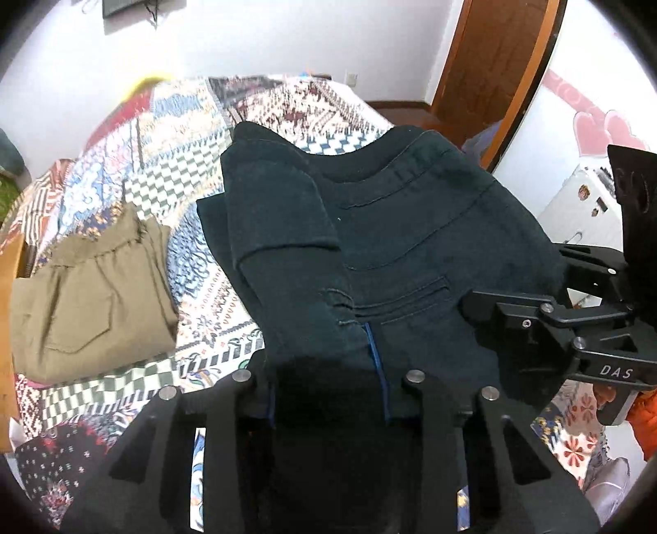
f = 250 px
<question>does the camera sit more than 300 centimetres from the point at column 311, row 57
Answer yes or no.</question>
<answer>No.</answer>
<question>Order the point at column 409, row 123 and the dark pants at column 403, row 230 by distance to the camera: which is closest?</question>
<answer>It looks like the dark pants at column 403, row 230 is nearer.</answer>
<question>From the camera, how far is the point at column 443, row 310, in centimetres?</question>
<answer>Roughly 12.6 centimetres from the viewpoint.</answer>
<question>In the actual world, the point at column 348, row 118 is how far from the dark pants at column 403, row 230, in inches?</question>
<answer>12.5 inches</answer>
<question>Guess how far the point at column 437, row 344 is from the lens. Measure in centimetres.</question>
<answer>It's 12.0 centimetres away.</answer>
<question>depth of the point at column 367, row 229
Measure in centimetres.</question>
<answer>Depth: 14.6 centimetres.</answer>
